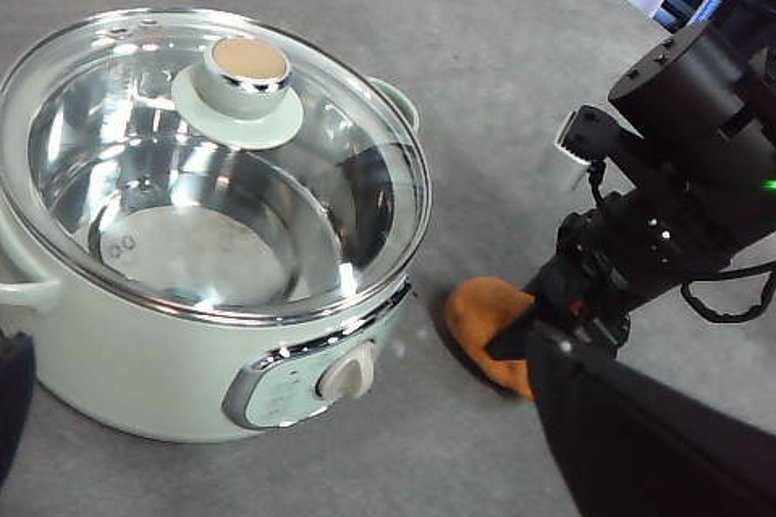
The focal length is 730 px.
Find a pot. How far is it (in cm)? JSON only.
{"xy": [126, 357], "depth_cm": 34.6}
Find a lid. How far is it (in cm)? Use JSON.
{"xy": [126, 162], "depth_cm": 48.4}
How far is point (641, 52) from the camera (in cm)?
89.6
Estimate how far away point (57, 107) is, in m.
0.418
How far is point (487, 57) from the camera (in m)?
0.802
